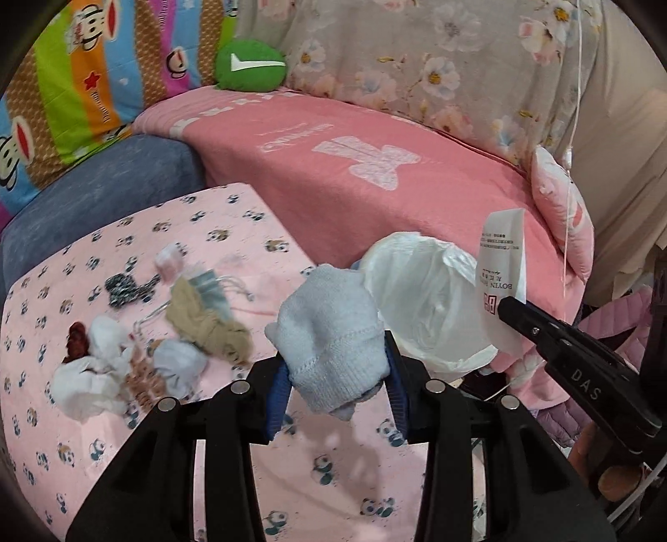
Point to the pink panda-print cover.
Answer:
(122, 435)

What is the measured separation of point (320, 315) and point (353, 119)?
845 millimetres

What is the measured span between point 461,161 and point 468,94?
31.9 cm

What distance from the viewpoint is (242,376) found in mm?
243

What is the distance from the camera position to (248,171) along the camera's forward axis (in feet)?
1.779

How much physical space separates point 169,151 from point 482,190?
881mm

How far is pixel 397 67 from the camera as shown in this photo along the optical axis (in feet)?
2.411

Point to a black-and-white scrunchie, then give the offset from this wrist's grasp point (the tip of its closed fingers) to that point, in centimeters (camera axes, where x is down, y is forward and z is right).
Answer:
[125,288], offset (-1.5, 11.9, -28.1)

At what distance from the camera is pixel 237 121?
603 mm

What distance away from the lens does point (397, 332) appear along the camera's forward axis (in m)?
0.569

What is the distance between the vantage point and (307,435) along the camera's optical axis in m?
0.218

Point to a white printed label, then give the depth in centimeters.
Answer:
(501, 267), 14.7 centimeters

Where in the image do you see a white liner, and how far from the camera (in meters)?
[421, 301], 0.514 meters

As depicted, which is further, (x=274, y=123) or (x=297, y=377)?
(x=274, y=123)

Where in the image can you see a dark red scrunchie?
(76, 339)

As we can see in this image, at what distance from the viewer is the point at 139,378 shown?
6.80 inches

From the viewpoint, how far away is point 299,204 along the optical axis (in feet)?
1.742

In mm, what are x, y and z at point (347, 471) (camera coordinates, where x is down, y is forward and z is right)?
(195, 197, 7)

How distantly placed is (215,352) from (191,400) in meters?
0.062

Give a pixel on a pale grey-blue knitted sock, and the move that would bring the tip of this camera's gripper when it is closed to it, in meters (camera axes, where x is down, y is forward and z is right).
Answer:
(331,337), offset (-0.010, -0.032, -0.003)

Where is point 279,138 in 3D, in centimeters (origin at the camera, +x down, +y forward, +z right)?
(-32.1, 54.0, -14.4)

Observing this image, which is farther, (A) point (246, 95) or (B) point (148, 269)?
(A) point (246, 95)

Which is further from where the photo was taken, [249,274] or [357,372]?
[249,274]
